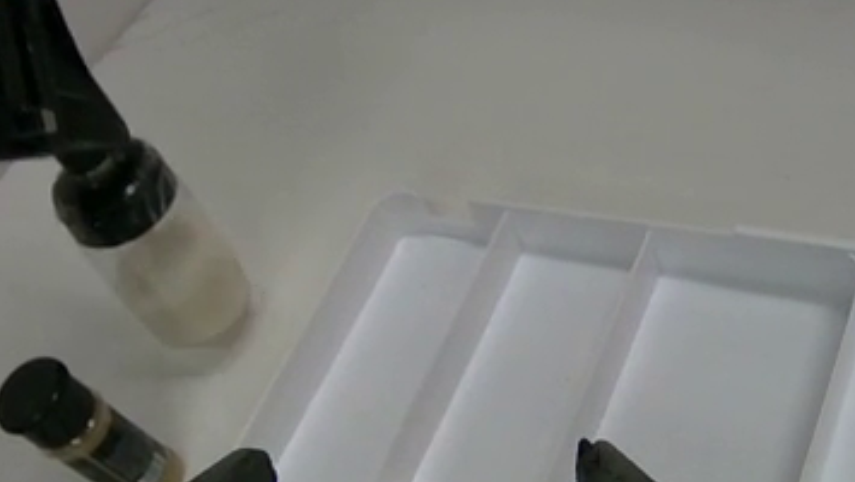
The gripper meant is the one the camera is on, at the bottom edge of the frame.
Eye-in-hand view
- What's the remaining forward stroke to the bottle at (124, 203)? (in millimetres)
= 268
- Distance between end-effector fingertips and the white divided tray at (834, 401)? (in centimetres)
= 31.2
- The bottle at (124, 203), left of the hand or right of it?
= left
